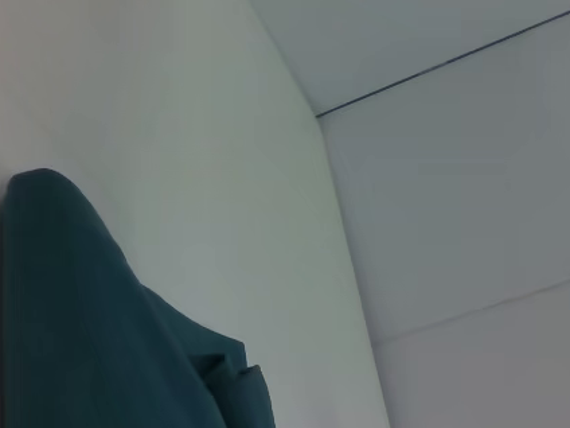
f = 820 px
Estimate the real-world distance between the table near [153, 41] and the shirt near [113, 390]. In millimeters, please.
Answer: 367 mm
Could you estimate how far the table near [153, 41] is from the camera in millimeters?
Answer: 605 mm
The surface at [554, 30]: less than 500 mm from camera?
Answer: nope
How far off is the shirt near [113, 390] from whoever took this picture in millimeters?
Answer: 294 mm
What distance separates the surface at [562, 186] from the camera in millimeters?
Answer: 977 mm
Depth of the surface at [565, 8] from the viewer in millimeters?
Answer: 1084 mm
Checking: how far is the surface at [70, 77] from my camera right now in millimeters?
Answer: 441 mm
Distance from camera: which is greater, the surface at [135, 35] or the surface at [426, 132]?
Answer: the surface at [426, 132]
